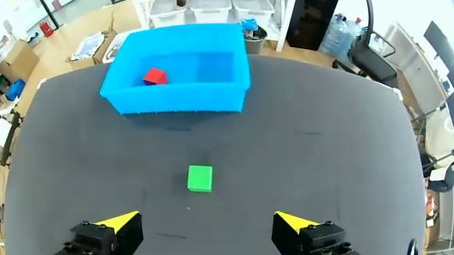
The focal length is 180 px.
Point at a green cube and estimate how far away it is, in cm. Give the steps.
Position in the image: (200, 178)
Edge pixels: (199, 192), (200, 166)
Apparent size = √((200 − 199)² + (192 − 166)²) = 26 px
True size ≈ 3.2 cm
Depth = focal length × true size / apparent size = 180 × 3.2 / 26 = 22.2 cm
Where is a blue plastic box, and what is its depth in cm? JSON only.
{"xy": [183, 100], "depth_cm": 25.7}
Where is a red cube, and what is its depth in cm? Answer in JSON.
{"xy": [154, 77], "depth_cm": 27.9}
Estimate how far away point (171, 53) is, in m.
0.34
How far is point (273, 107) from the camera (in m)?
0.29
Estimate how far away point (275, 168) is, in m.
0.25
